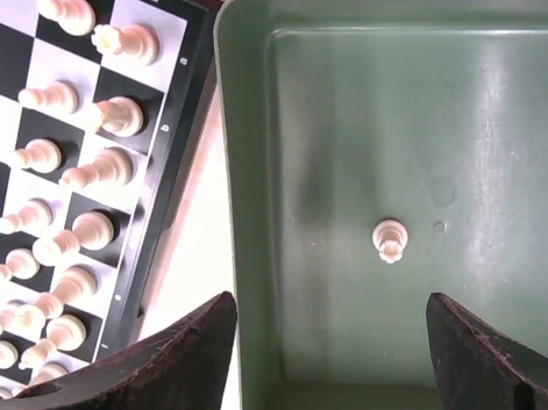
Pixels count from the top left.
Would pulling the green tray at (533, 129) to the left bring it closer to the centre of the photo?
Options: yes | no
yes

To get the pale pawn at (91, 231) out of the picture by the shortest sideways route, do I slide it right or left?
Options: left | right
left

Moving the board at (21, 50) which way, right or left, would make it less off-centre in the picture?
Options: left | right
right

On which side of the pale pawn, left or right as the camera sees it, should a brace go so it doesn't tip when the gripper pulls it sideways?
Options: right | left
right

